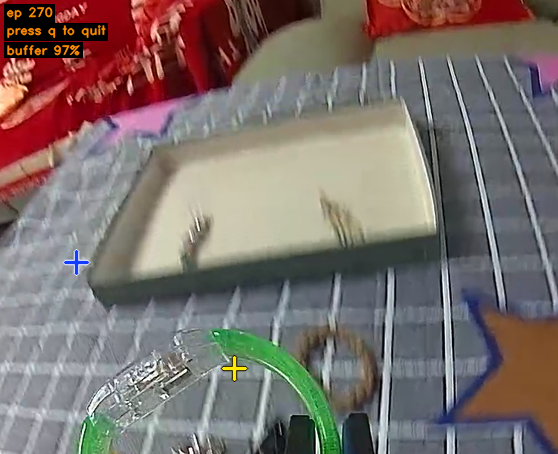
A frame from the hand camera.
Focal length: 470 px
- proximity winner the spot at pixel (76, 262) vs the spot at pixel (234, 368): spot at pixel (234, 368)
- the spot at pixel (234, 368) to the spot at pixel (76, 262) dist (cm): 24.9
